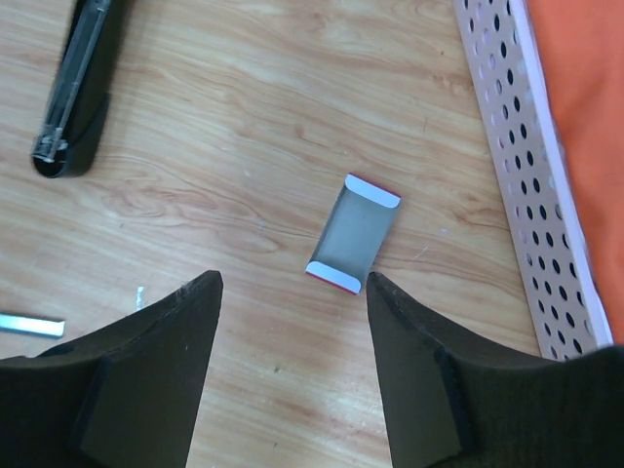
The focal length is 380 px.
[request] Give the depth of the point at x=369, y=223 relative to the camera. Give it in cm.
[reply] 25.8 centimeters.
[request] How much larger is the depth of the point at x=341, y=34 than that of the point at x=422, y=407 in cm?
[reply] 17.9 centimeters.
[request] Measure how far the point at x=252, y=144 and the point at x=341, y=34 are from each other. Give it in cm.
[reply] 9.7 centimeters.
